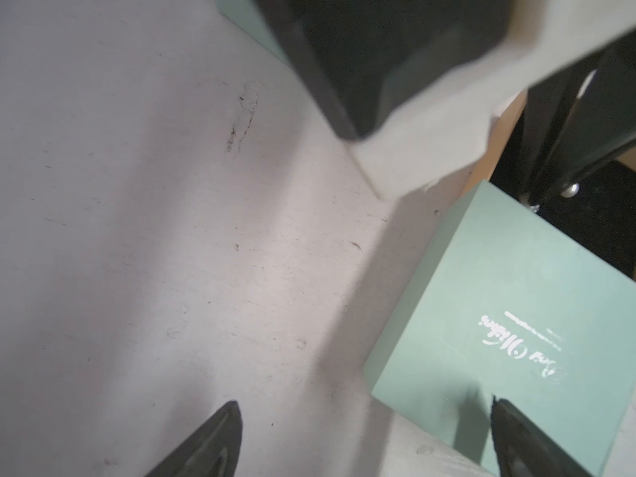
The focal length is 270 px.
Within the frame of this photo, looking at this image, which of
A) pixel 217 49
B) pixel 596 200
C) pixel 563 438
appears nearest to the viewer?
pixel 563 438

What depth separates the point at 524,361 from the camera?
0.087 metres

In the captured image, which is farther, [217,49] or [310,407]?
[217,49]

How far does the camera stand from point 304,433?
0.122 metres

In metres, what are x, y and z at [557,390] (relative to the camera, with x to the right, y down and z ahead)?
(0.086, 0.051, 0.086)

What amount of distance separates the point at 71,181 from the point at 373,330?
0.517 feet

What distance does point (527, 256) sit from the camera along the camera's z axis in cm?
9.2

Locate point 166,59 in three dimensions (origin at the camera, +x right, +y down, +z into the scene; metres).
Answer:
(-0.075, -0.084, 0.145)

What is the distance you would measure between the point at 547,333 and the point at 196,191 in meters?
0.159

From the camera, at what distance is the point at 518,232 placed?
0.307ft

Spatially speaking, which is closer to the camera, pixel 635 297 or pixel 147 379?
pixel 635 297

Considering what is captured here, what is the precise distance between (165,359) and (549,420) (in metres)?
0.156

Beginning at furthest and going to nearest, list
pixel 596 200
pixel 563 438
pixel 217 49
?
pixel 217 49, pixel 596 200, pixel 563 438

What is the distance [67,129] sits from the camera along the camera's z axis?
141 mm

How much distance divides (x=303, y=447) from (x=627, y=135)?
0.517 ft

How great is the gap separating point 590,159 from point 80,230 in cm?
20.7

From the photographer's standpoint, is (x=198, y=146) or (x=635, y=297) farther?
(x=198, y=146)

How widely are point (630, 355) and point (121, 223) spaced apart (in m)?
0.217

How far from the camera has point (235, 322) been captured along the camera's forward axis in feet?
0.421

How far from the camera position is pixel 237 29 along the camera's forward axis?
0.479 ft

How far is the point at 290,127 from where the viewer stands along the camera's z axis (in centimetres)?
14.0

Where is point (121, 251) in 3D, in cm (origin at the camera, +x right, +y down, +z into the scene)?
(-9.0, 0.6, 13.4)

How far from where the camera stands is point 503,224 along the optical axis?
95mm
